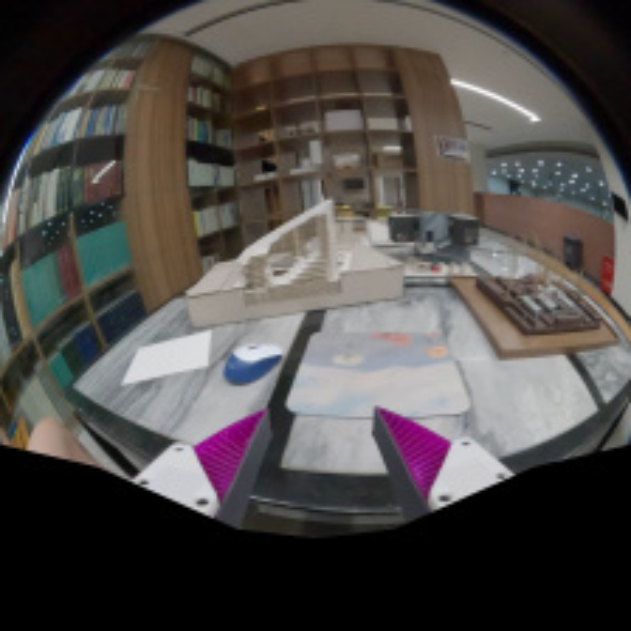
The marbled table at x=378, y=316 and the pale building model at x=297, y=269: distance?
Approximately 0.226 metres.
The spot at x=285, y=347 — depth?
Roughly 0.463 metres.
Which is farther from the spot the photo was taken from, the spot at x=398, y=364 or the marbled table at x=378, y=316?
That's the marbled table at x=378, y=316.
